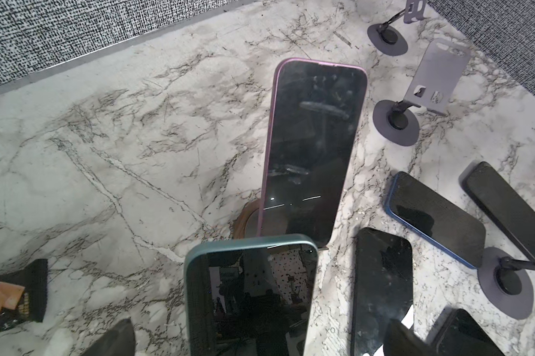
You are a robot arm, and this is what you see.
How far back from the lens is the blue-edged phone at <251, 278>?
Around 12.7 cm.

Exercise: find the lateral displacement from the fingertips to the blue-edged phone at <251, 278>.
0.2 cm left.

